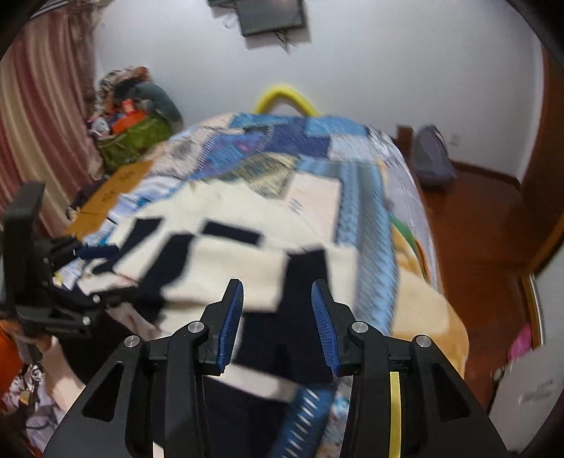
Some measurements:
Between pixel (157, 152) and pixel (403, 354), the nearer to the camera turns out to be pixel (403, 354).
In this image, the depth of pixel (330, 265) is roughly 21cm.
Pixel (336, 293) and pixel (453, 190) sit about 144cm from each other.
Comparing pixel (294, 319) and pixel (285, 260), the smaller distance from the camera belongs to pixel (294, 319).
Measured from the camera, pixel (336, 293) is 20cm away.
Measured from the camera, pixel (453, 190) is 105cm away.
